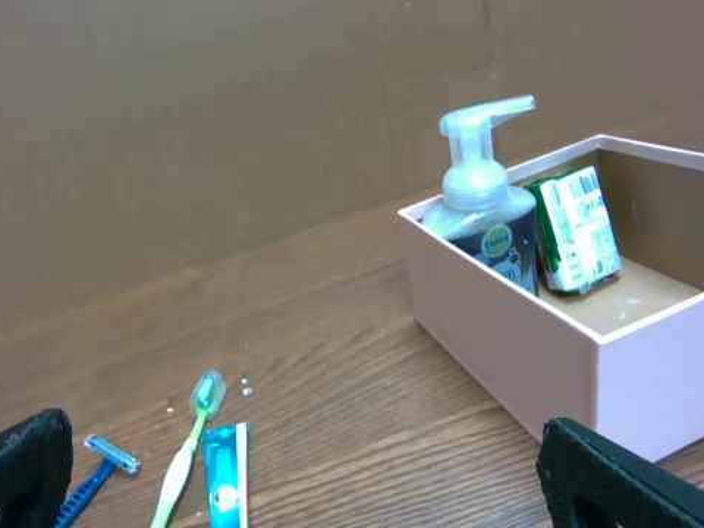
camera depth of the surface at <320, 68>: 536 millimetres
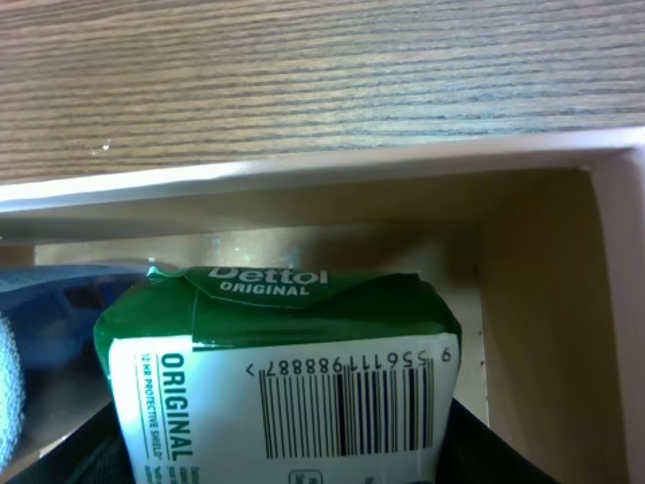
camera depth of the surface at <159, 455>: 68 millimetres
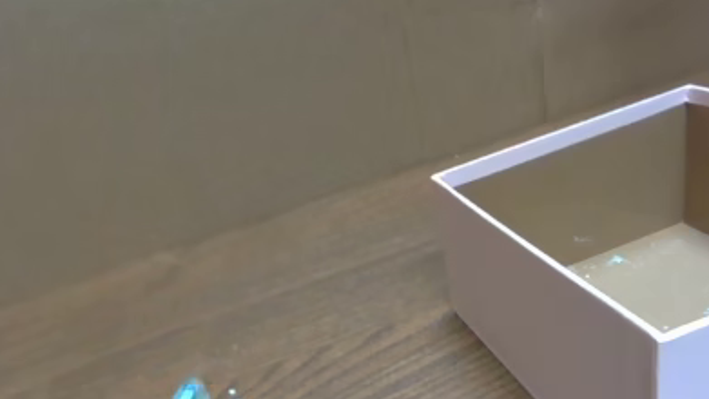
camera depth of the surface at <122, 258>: 583 millimetres
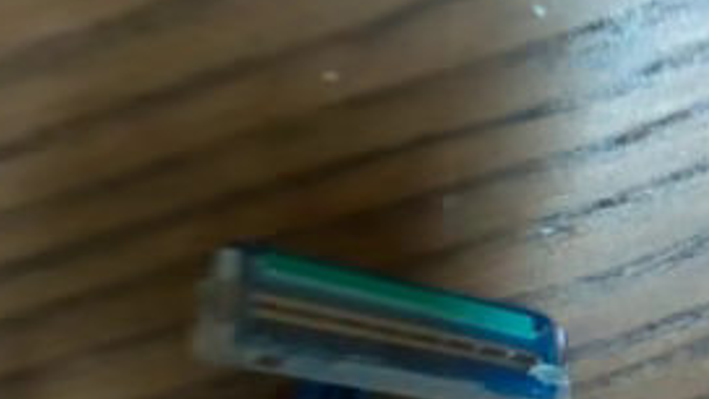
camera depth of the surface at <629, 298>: 101 millimetres
